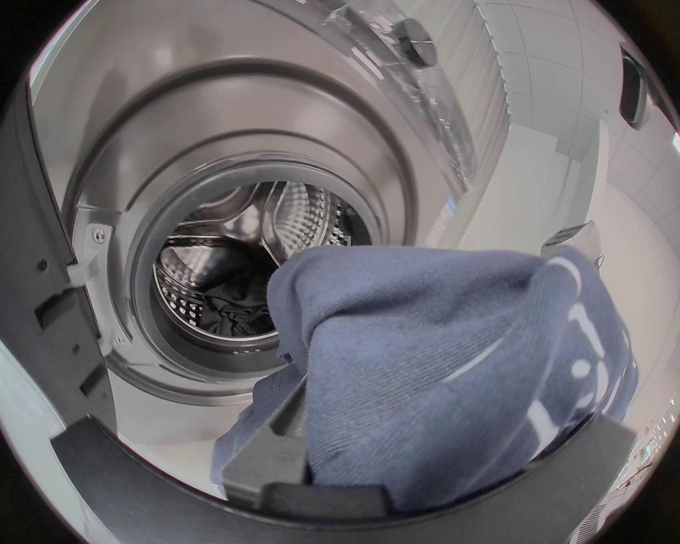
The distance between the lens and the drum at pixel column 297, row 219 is 488 mm.
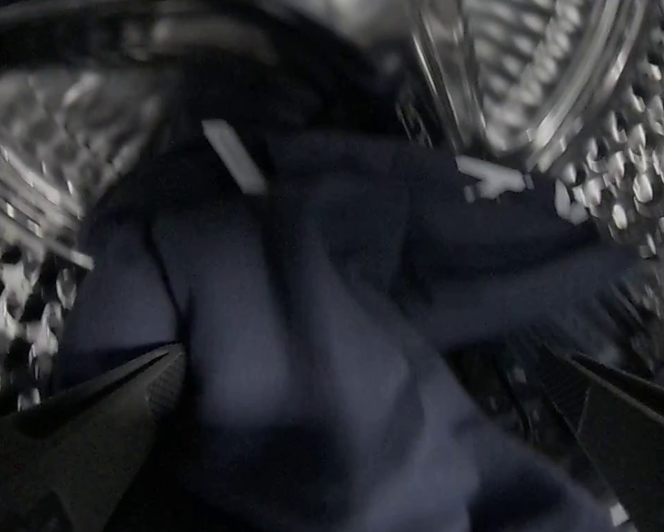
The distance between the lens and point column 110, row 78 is 163 mm.
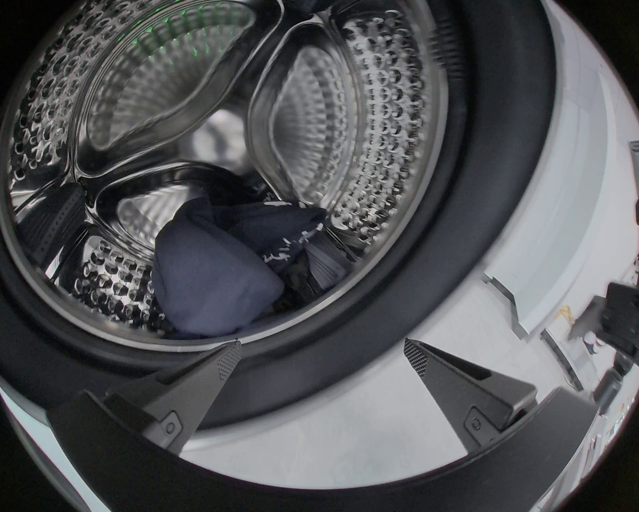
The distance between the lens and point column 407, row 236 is 137 mm.
